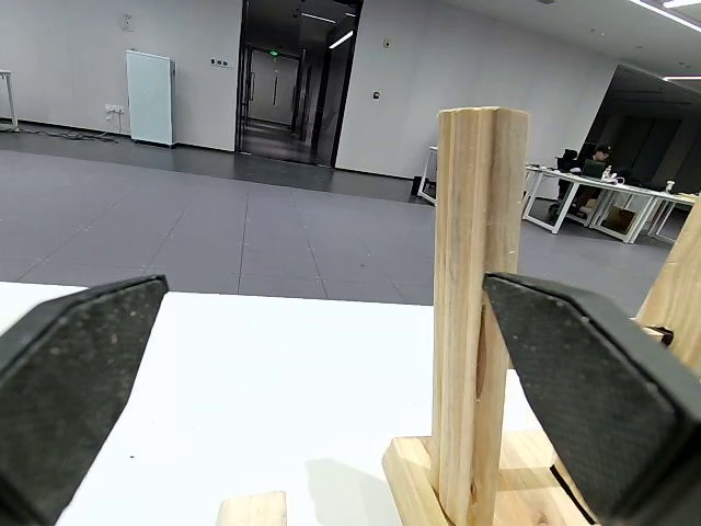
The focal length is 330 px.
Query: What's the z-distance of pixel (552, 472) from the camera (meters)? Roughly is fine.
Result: Maybe 0.23 m.
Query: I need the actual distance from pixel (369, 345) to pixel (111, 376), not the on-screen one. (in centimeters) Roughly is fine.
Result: 30 cm or so.
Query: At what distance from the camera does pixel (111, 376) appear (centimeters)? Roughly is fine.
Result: I'd say 7 cm.
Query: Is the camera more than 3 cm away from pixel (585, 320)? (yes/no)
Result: Yes.
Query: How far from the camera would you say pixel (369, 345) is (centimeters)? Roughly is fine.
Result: 36 cm or so.
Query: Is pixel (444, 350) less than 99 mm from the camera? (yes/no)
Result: No.
